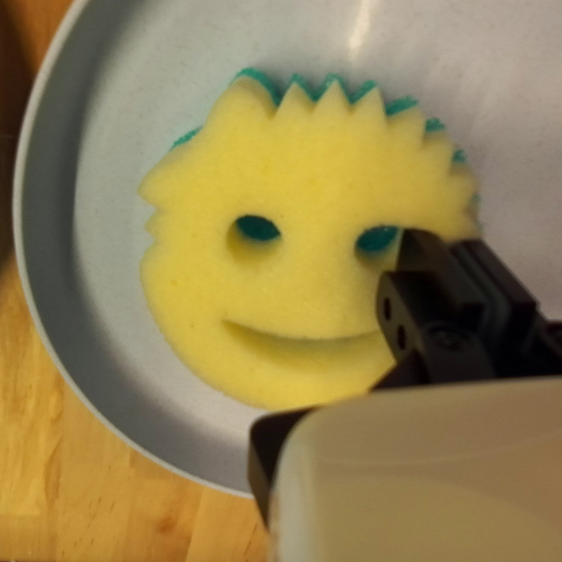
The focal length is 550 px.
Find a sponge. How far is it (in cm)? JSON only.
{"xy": [311, 281], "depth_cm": 15.5}
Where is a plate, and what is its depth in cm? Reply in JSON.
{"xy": [124, 124], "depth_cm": 17.7}
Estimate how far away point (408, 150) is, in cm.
13.9
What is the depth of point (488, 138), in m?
0.186
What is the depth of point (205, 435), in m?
0.242
